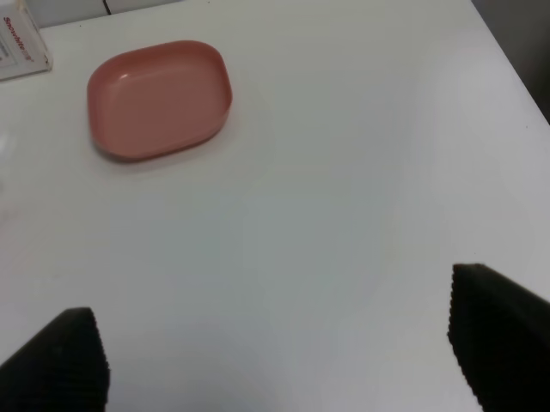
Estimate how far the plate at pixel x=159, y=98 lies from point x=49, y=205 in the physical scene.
13.7 cm

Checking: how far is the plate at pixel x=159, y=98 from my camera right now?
47.5 cm

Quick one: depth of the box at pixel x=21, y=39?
47.8 cm

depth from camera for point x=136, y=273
36.3 cm

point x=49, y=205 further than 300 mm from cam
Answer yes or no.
Yes

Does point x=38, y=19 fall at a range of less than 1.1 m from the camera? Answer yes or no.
Yes

